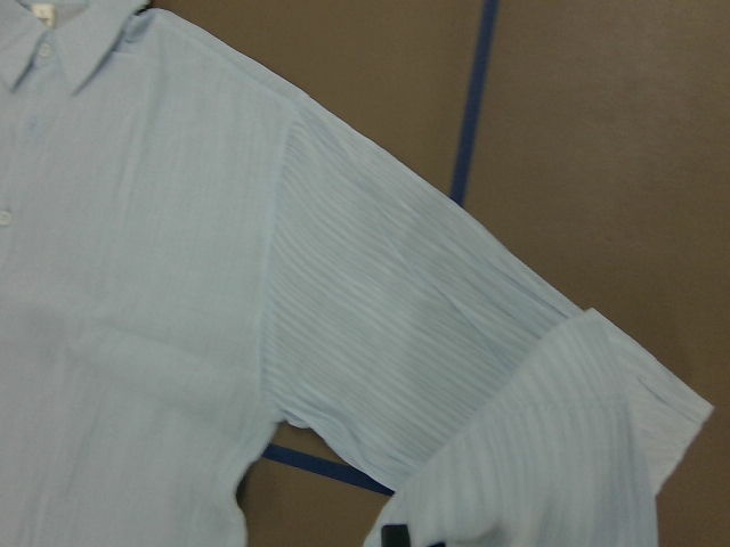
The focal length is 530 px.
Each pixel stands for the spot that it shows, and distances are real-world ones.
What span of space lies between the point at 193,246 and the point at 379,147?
0.148 metres

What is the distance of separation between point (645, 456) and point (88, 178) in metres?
0.419

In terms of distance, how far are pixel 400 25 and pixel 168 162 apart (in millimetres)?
196

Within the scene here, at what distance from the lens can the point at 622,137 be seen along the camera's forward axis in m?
0.307

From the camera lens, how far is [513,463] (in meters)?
0.207

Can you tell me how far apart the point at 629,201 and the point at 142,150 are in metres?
0.342

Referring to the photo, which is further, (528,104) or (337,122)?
(337,122)

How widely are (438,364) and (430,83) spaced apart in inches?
7.16

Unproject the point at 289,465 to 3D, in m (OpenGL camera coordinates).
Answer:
(-0.049, -0.122, -0.332)

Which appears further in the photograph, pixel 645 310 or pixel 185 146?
pixel 185 146

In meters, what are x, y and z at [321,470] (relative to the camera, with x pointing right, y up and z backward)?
(-0.028, -0.123, -0.326)

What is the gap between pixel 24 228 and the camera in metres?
0.425

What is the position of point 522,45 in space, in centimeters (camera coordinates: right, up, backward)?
(9.9, 14.3, -33.3)

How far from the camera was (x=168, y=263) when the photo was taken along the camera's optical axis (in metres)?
0.379

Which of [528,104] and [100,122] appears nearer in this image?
[528,104]

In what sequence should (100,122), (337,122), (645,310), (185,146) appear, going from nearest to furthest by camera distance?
1. (645,310)
2. (337,122)
3. (185,146)
4. (100,122)

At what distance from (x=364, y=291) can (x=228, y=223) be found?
0.359ft

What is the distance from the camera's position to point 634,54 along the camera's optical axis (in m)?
0.312

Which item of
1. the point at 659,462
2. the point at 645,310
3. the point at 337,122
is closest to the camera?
the point at 659,462

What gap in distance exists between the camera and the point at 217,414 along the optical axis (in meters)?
0.339

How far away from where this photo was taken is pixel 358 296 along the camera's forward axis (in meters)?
0.337

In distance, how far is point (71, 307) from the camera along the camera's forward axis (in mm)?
394

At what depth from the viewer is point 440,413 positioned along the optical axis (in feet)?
1.020
